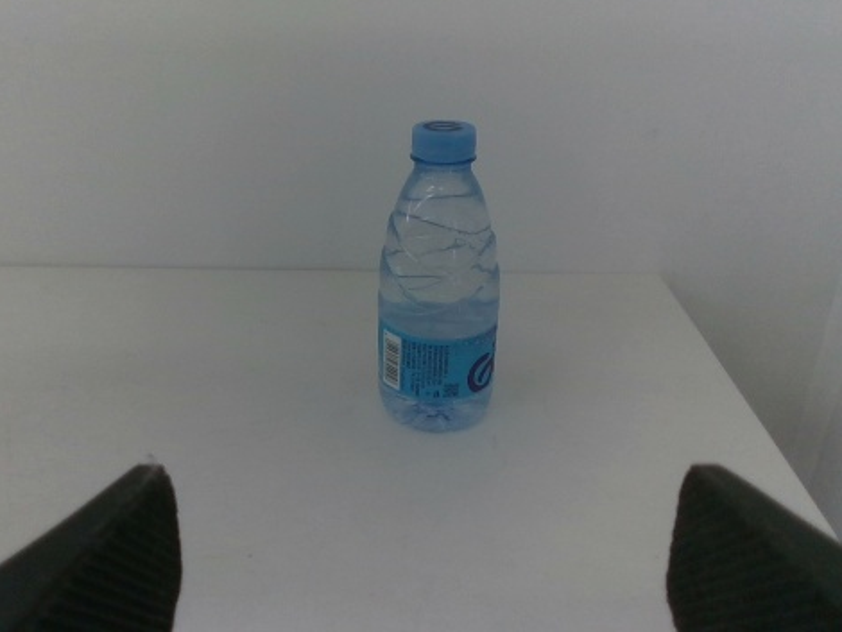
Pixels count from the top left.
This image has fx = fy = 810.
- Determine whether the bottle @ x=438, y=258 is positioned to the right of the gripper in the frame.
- Yes
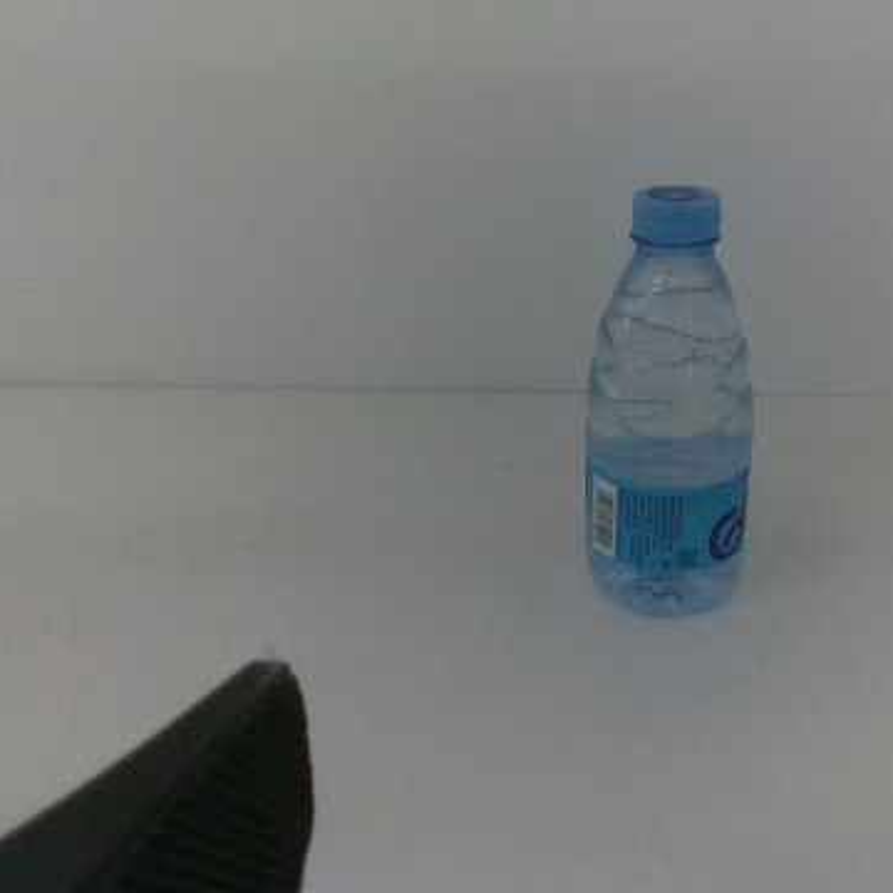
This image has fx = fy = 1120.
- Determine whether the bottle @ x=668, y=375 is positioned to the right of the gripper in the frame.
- Yes
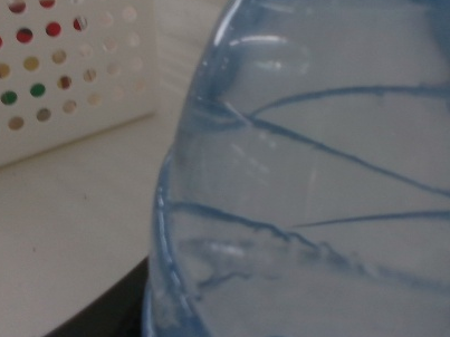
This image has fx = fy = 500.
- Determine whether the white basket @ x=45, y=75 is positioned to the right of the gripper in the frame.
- No
